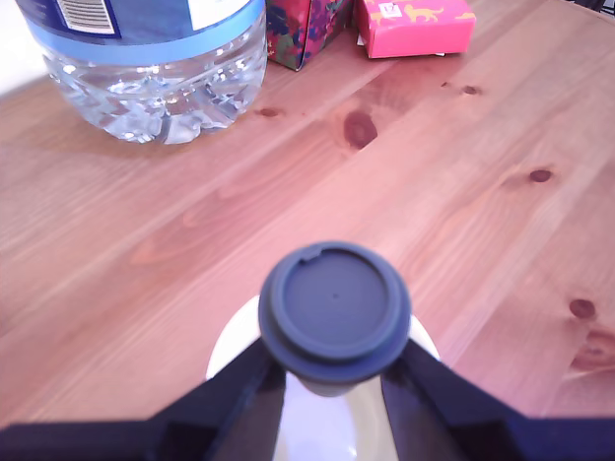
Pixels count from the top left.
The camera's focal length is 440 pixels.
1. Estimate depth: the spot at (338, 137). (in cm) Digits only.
33.7
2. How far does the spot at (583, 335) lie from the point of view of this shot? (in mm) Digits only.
251
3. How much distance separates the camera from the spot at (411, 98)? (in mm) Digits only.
368
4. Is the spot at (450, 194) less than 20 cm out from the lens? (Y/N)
N
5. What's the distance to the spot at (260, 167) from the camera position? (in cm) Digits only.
31.6
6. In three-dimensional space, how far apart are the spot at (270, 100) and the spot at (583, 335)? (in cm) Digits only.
27.0
